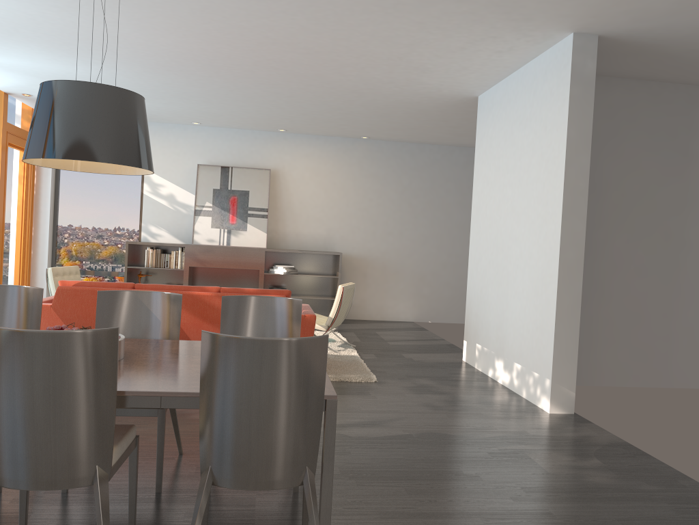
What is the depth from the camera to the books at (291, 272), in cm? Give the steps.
Edges: (268, 271), (297, 272)
Physical size across the line of sight: about 47.5 cm
Size in pixels = sqrt((297 - 268)^2 + (272 - 271)^2) = 29 px
Focal length: about 610 px
Depth = focal length * physical size / size in pixels = 610 * 47.5 / 29 = 999.1 cm
